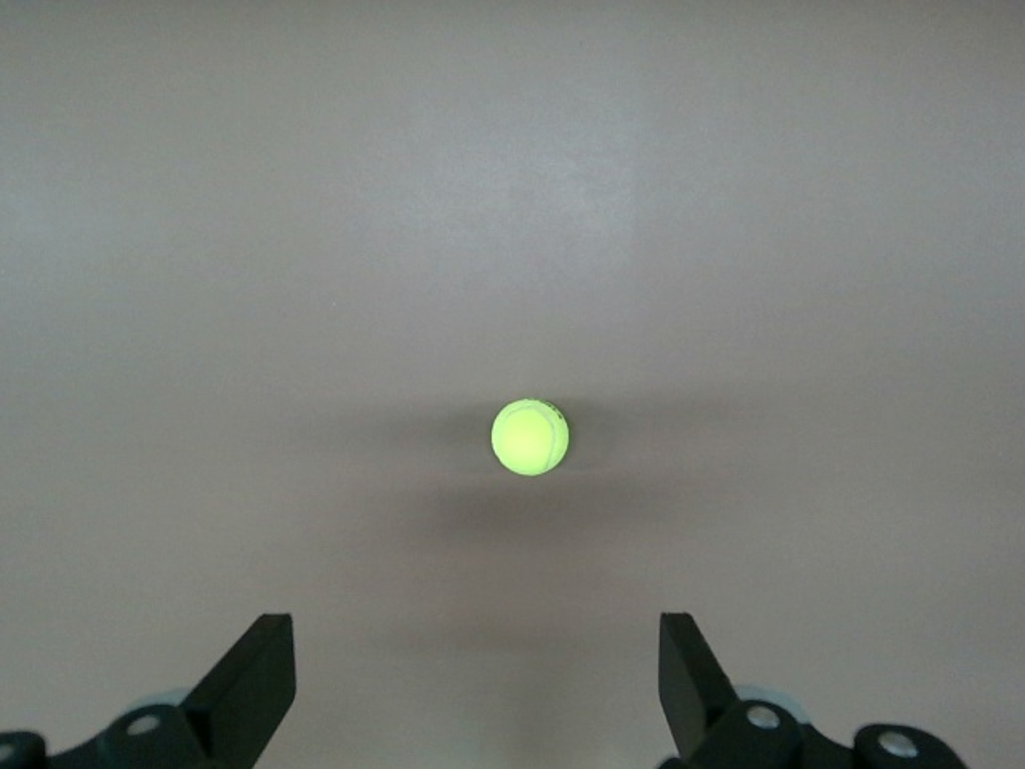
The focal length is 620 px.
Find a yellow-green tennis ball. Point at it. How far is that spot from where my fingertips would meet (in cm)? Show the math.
Where the fingertips would meet: pixel (478, 626), depth ≈ 16.4 cm
Yellow-green tennis ball: pixel (529, 431), depth ≈ 48.6 cm
Forward = object depth − fingertip depth = 48.6 − 16.4 = 32.2 cm
Right of the fingertips ≈ 2.0 cm
Down from the fingertips ≈ -3.1 cm
Distance = √(forward² + right² + down²) = √(32.2² + 2.0² + (-3.1)²) = 32.4 cm
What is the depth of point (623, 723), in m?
0.606
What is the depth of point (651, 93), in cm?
51.4
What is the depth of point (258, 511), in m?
0.589
